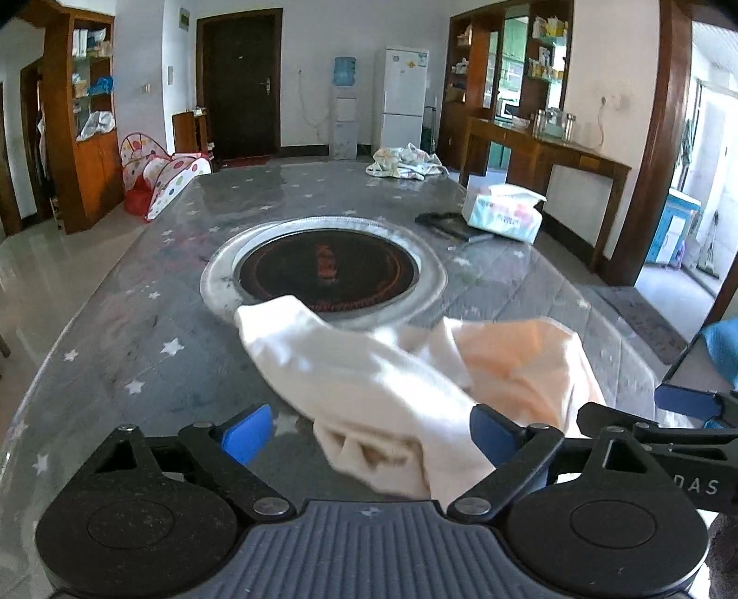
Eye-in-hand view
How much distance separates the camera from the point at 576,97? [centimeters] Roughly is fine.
Estimated at 180 centimeters.

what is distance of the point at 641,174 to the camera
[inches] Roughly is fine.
57 inches from the camera.

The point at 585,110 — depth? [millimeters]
Estimated at 1758 millimeters.

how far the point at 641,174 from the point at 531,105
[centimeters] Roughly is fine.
Estimated: 142 centimeters.

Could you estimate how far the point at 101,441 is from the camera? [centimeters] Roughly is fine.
Its depth is about 20 centimeters.

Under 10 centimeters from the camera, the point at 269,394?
No

